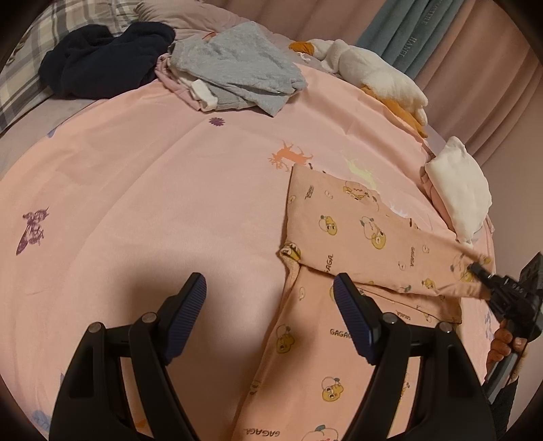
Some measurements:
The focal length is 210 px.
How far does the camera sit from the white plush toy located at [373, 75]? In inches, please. About 20.0 inches
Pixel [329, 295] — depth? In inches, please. About 7.4 inches
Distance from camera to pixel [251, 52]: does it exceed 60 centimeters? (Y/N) N
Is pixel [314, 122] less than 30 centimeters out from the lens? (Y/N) N
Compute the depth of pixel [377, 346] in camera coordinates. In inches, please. About 2.4 inches
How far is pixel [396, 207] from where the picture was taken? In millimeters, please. About 349 millimeters
